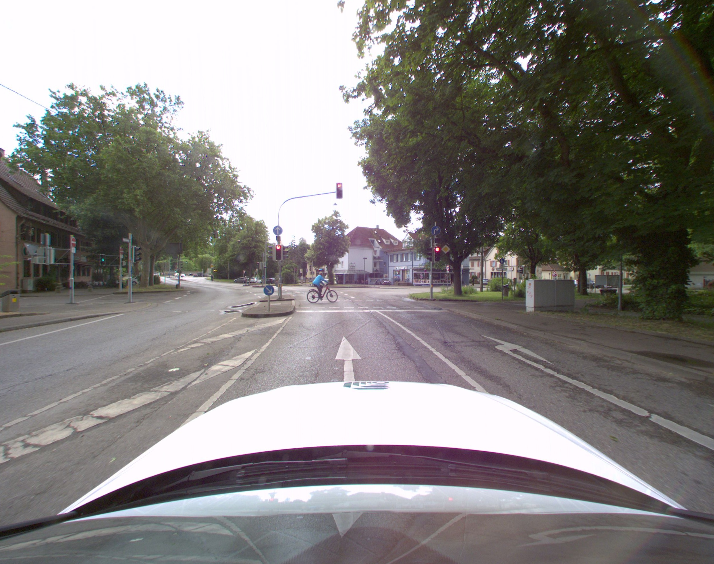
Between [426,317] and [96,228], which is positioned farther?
[96,228]

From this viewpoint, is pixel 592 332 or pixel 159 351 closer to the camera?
pixel 159 351

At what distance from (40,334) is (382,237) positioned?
65494 mm

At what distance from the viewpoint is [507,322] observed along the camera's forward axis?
27.6ft

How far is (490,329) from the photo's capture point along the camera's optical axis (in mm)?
8073

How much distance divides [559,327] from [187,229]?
146ft

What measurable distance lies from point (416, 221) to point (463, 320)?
55.7 ft

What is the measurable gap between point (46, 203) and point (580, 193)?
46639 mm

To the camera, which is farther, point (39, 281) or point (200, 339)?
point (39, 281)

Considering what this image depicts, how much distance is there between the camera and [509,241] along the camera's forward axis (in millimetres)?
29492

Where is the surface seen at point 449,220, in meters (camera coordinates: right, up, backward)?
(7.34, 4.81, -21.83)

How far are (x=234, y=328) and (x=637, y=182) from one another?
1103 centimetres

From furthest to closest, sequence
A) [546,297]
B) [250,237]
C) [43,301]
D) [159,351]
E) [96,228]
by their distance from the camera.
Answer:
[250,237]
[96,228]
[43,301]
[546,297]
[159,351]

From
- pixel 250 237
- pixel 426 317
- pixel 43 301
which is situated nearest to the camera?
pixel 426 317

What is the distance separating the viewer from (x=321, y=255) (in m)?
46.0

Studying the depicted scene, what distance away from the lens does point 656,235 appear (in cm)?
818

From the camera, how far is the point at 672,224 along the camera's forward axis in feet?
21.2

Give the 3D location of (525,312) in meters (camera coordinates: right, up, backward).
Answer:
(6.79, -1.21, -11.14)

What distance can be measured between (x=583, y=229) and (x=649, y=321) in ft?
10.6

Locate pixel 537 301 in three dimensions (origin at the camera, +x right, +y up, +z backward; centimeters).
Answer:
(718, -75, -1098)

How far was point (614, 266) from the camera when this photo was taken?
28.0 feet

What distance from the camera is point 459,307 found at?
13.9m

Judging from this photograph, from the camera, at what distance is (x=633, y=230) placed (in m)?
8.28
